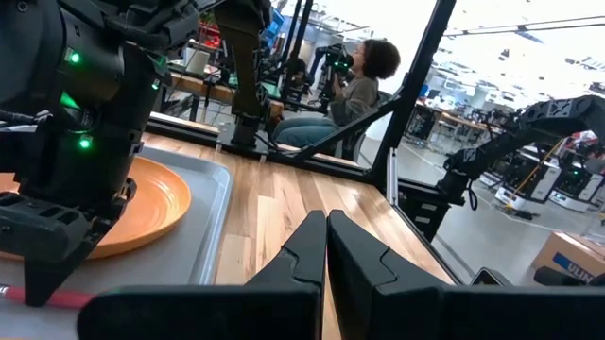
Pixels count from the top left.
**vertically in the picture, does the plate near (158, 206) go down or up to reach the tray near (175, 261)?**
down

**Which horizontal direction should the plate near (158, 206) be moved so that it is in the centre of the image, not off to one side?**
right

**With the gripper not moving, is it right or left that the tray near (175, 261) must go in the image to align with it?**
right

